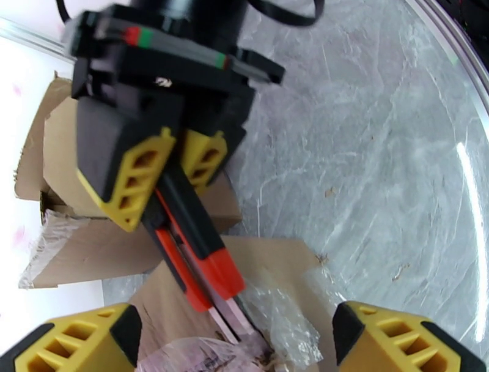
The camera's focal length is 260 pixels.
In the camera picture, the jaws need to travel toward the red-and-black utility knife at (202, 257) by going up.
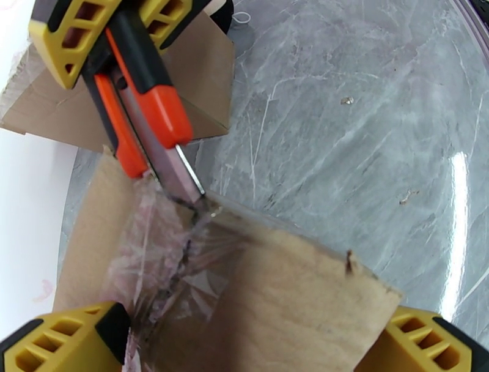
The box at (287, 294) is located 3.5 centimeters from the end effector's fingertips.
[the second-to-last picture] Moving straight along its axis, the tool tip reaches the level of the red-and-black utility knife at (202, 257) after 1.8 centimeters.
